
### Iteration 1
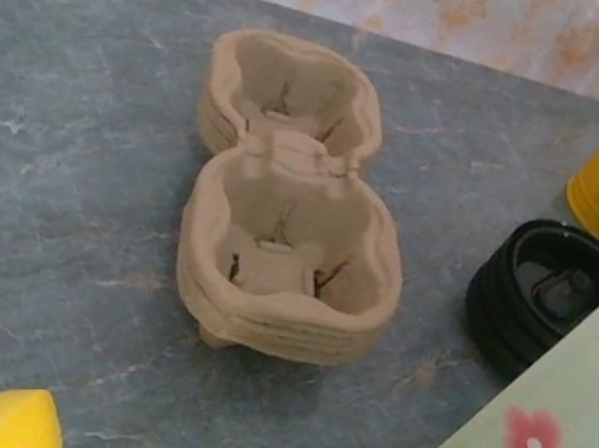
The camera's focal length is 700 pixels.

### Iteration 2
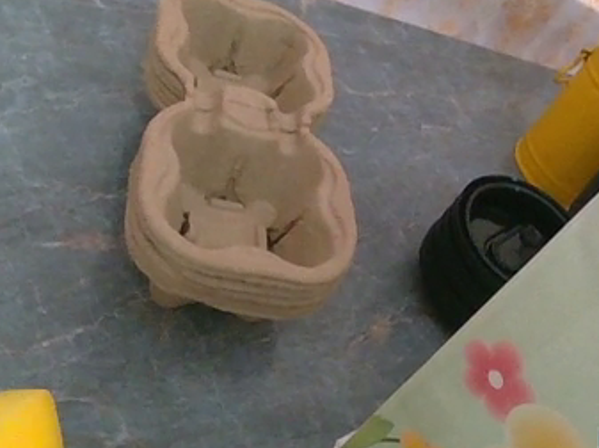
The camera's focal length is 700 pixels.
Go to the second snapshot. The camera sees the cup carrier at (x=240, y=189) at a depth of 371 millimeters.
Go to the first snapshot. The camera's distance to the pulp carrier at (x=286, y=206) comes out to 373 millimeters.
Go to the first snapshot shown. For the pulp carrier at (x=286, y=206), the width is 103 millimeters.
